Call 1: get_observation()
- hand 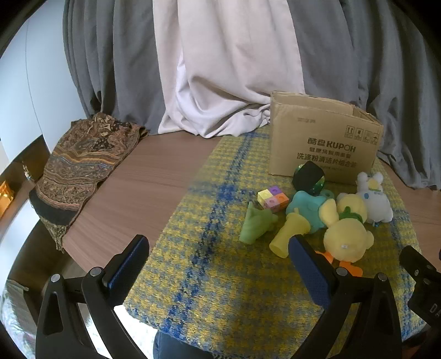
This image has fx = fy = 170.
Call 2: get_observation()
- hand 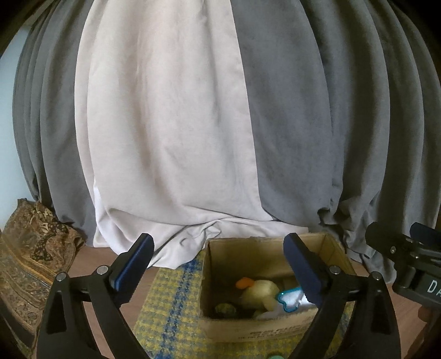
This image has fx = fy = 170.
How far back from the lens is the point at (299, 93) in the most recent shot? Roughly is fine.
about 26 centimeters

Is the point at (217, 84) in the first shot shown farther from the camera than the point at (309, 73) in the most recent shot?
yes

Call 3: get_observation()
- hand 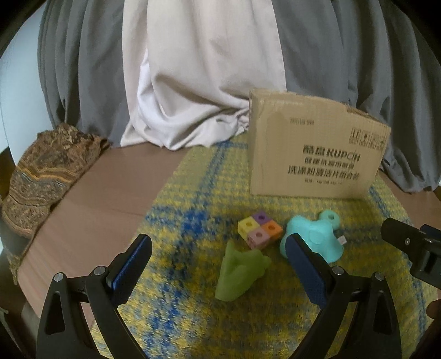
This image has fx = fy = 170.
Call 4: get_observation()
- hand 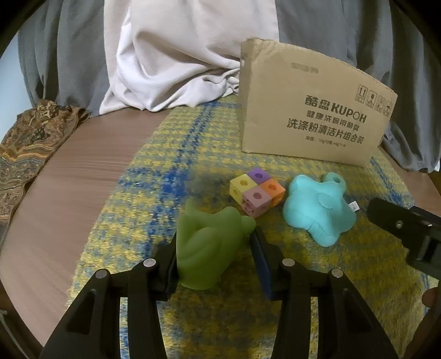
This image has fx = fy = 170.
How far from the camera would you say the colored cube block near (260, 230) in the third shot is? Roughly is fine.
about 19 centimeters

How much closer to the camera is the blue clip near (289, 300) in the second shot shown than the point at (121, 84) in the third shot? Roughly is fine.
28 centimeters

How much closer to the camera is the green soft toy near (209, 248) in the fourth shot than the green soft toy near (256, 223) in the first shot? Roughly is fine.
13 centimeters

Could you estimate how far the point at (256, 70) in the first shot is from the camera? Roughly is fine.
about 41 centimeters

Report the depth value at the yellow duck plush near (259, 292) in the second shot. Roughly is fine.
about 26 centimeters

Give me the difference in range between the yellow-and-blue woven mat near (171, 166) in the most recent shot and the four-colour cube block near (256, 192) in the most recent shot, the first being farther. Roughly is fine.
about 5 centimeters

